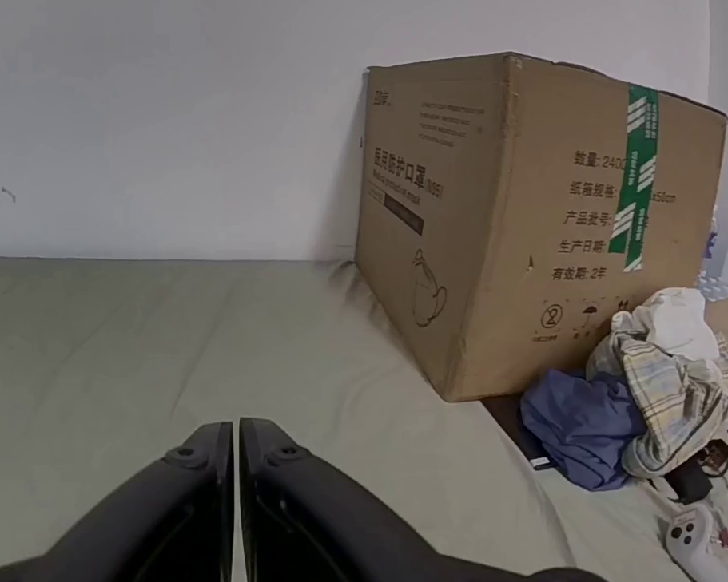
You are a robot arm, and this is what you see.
the spot at column 189, row 21 camera distance (m)	0.867
the spot at column 459, row 203 camera distance (m)	0.664
the spot at column 53, row 206 camera distance (m)	0.941
the spot at column 487, row 120 camera distance (m)	0.570
the spot at column 386, row 173 camera distance (m)	0.966
the spot at column 466, row 385 camera distance (m)	0.695
camera-to-spot at column 535, row 515 distance (m)	0.493
the spot at column 386, row 173 ↔ the spot at column 487, row 120 distance (m)	0.414
